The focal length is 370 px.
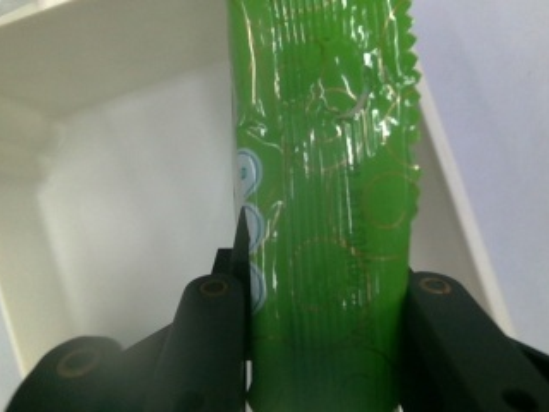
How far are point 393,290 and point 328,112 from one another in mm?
37

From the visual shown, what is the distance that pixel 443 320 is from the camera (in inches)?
2.52

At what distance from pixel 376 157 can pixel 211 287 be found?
0.041 m

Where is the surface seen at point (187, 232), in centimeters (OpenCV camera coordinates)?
(-4.8, 1.5, 20.5)

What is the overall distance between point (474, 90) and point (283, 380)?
0.192 meters

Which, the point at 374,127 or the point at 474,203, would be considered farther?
the point at 474,203

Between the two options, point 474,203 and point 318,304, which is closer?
point 318,304

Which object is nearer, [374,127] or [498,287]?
[374,127]

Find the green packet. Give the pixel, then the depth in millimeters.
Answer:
(326, 198), 71 millimeters

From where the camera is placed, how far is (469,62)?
0.200 metres

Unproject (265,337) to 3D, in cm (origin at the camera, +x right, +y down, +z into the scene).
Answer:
(-0.2, 2.6, 7.3)

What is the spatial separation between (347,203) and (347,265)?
0.012 m

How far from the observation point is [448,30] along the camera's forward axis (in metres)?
0.201

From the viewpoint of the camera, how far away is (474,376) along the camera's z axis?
51 millimetres

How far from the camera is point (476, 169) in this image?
199 mm

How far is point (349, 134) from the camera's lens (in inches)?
2.81

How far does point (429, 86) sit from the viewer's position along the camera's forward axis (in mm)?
201

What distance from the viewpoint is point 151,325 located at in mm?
206
